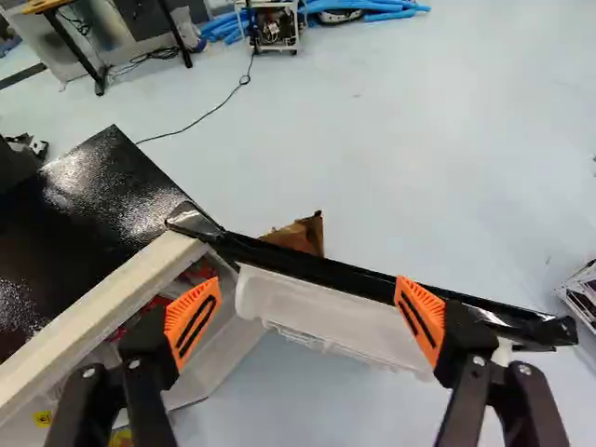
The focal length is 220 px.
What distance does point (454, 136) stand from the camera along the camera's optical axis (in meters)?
1.539

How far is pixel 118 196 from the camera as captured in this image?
392 millimetres

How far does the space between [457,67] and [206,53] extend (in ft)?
8.245

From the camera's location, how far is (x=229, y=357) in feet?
3.026

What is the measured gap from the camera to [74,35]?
6.614 ft

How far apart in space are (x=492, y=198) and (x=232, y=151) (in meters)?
1.708

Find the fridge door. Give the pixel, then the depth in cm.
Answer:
(345, 274), 30.5 cm

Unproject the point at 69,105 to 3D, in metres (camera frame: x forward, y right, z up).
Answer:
(2.092, -2.312, 1.241)

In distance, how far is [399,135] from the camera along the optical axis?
5.196 ft

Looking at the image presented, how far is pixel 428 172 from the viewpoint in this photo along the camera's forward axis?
140.8cm

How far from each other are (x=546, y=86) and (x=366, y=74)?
1.457 m

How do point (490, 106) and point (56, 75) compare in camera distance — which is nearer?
point (490, 106)

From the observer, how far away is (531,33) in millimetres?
2165

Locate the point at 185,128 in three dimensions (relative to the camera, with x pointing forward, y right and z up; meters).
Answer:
(1.793, -0.974, 0.847)

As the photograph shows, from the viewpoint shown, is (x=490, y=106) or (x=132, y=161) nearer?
(x=132, y=161)

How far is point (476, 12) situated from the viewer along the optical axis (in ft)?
8.186

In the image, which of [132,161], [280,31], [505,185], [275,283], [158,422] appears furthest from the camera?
[280,31]

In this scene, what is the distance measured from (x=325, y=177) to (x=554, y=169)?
1432mm
